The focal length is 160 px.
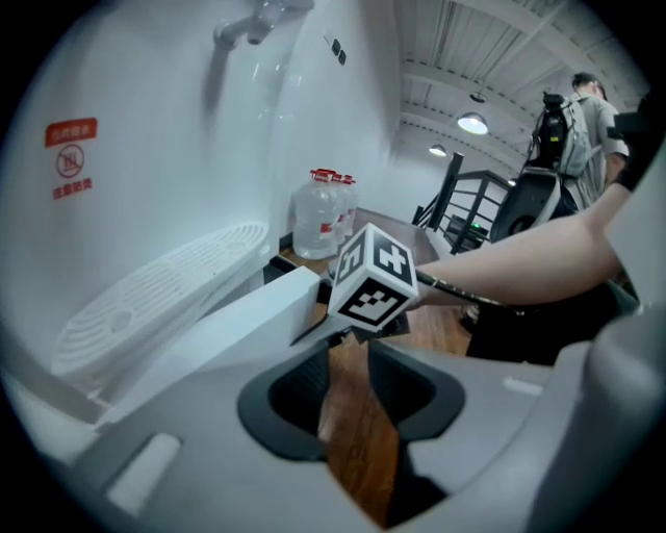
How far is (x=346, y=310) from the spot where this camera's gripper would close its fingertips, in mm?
30

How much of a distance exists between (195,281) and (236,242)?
0.208 ft

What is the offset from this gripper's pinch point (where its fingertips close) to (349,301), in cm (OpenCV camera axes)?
(0.2, -2.1, 2.1)

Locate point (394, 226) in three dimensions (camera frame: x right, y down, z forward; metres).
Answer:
(0.790, -0.518, 2.040)

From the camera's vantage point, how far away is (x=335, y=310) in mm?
138

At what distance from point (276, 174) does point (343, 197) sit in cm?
86.4

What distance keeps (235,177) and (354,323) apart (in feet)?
0.642

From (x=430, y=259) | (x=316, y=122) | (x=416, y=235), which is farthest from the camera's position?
(x=416, y=235)

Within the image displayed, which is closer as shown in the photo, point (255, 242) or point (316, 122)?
point (255, 242)

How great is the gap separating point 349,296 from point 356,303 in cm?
1.1

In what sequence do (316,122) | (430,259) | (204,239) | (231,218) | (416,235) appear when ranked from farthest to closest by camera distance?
(416,235), (430,259), (316,122), (231,218), (204,239)

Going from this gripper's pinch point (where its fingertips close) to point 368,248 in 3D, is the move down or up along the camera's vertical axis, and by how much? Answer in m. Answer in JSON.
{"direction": "up", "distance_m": 0.066}

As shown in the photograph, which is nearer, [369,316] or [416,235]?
[369,316]

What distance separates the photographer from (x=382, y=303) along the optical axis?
0.429ft

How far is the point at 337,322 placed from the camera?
0.176 meters

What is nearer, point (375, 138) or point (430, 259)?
point (430, 259)

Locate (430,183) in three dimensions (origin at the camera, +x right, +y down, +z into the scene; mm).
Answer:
(2760, -2390, 3945)

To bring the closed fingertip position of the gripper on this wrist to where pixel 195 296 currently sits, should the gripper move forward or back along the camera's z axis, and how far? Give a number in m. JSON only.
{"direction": "back", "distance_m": 0.028}

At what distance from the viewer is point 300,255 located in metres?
0.950

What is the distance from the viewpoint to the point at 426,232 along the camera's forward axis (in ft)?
6.802

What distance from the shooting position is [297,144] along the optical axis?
713mm

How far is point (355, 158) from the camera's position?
5.153 feet

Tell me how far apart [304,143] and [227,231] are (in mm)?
902

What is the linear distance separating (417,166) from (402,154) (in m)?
0.566

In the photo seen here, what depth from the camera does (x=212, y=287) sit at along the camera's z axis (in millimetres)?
96

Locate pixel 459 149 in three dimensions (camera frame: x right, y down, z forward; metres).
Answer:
(3.820, -3.596, 3.474)

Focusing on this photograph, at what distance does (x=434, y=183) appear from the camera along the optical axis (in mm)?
3926
